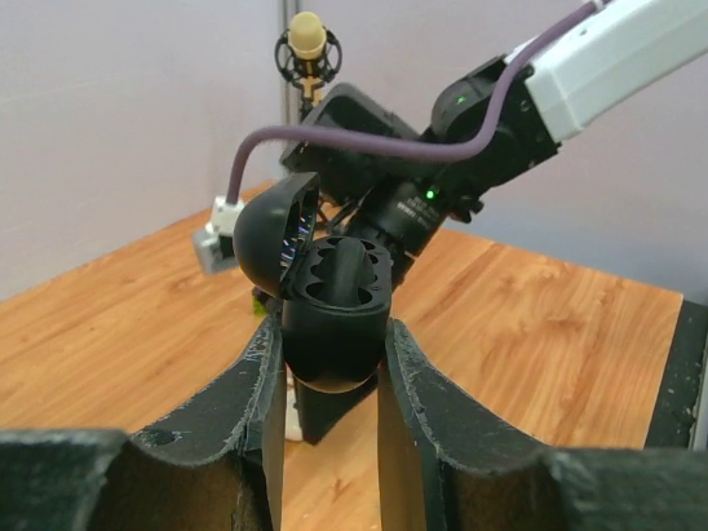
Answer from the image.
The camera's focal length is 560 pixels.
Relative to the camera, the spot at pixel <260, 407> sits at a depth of 88 mm.
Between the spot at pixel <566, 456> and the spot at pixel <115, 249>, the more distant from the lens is the spot at pixel <115, 249>.
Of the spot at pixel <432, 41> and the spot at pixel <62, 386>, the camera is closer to the spot at pixel <62, 386>.
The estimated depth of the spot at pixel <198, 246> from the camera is 348 mm.
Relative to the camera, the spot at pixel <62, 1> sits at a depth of 641 mm.
